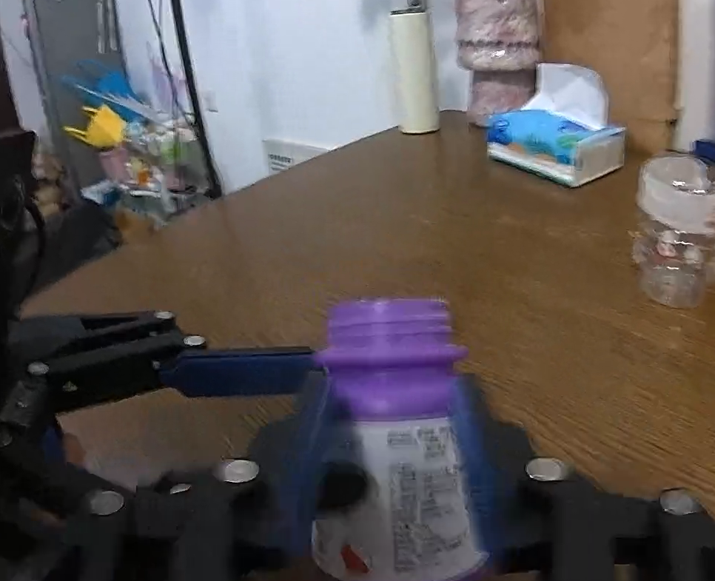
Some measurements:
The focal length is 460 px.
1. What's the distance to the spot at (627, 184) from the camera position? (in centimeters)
42 centimeters, roughly.
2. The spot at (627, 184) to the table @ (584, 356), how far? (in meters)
0.28 meters
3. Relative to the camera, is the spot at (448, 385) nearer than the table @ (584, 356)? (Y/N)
Y
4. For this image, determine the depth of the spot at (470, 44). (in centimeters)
About 57 centimeters from the camera.
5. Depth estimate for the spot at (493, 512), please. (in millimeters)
The camera is 69 millimeters from the spot at (493, 512).
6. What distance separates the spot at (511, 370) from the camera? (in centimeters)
Maybe 24 centimeters.
